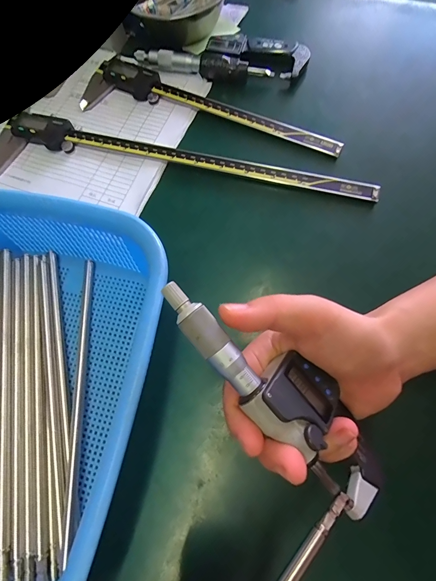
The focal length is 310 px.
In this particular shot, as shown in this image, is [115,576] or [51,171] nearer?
[115,576]

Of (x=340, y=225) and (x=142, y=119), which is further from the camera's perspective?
(x=142, y=119)

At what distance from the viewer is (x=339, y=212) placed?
0.946ft

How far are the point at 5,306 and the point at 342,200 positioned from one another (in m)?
0.307

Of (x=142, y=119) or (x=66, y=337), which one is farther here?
(x=142, y=119)

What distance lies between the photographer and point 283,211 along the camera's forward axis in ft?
0.941

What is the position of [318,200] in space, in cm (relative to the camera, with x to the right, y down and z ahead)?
(9.2, -8.2, 28.7)

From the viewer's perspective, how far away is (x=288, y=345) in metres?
0.186

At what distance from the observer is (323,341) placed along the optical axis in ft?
0.563

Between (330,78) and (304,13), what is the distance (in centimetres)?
10.3

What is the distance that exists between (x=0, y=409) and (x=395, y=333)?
0.279m

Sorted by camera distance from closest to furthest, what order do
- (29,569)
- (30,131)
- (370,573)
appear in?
(29,569), (370,573), (30,131)

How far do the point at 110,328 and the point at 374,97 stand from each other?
1.136 ft

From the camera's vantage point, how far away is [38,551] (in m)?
0.206

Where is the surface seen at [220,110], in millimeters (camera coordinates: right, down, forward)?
(3, -185, 322)

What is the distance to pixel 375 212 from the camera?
29.0 centimetres

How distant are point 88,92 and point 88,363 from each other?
29.2 cm

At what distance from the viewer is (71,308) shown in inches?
10.78

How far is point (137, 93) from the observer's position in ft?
1.095

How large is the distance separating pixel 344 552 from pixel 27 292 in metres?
0.355

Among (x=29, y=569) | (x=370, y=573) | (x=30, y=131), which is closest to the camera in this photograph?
(x=29, y=569)

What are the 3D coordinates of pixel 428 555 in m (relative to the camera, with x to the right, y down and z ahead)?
(0.175, 0.220, 0.261)

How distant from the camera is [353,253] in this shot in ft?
0.952
